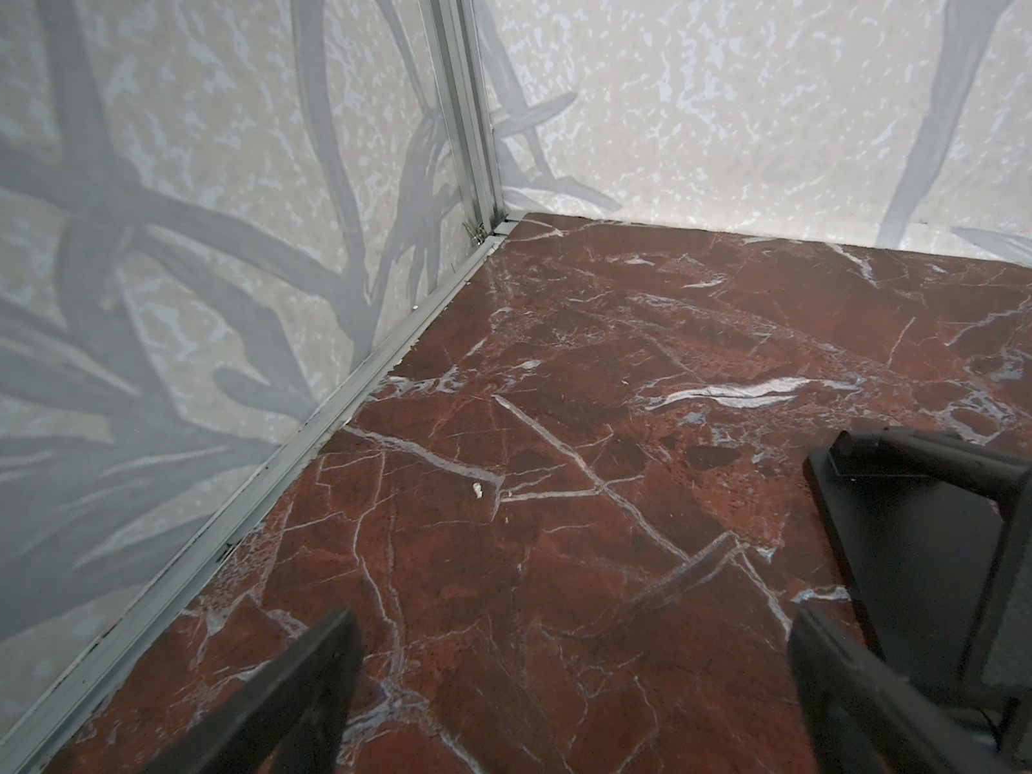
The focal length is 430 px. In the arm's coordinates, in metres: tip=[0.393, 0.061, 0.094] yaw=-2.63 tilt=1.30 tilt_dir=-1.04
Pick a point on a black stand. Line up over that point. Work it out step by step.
Black stand: pixel (931, 555)
Going straight down, the gripper lands at: (588, 736)
Offset right in the image: about 0.146 m
Offset up in the image: about 0.053 m
Image right, in the arm's axes = (cos(yaw), sin(yaw)) = (cos(-2.63), sin(-2.63)) = (-0.872, -0.490)
Image up, in the arm's axes = (-sin(yaw), cos(yaw)) = (0.490, -0.872)
Move = offset right * image right + offset up * image up = 0.146 * (-0.872, -0.490) + 0.053 * (0.490, -0.872) = (-0.101, -0.118) m
Target = tip + move = (0.393, 0.061) + (-0.101, -0.118) = (0.292, -0.057) m
Length of the move = sqrt((-0.101)^2 + (-0.118)^2) = 0.155 m
Lined up before the move (within 0.02 m)? 0.155 >= 0.02, so no
